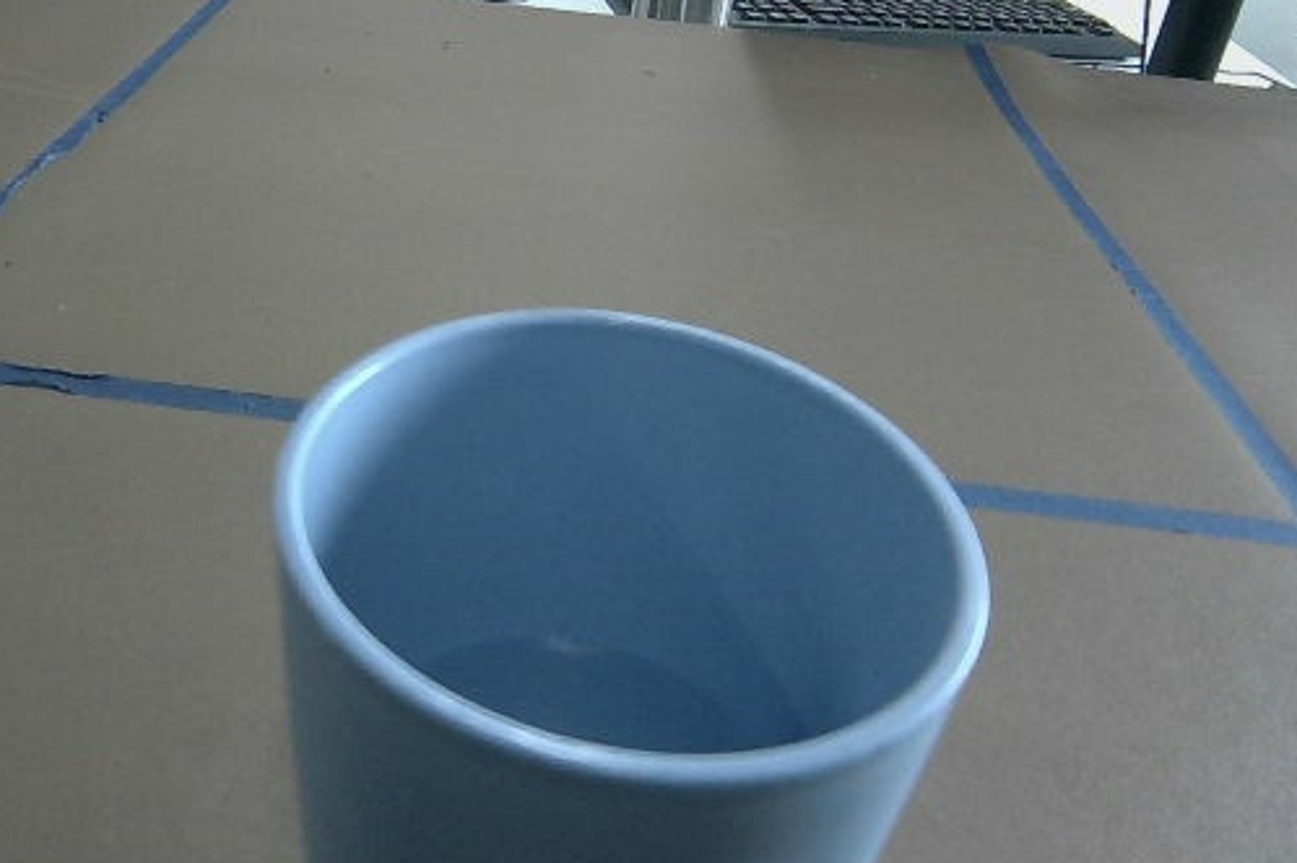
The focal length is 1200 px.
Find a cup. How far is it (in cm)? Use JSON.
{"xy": [622, 627], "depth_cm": 18.9}
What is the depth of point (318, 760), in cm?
12.6
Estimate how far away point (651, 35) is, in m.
0.64
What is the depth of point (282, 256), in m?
0.40
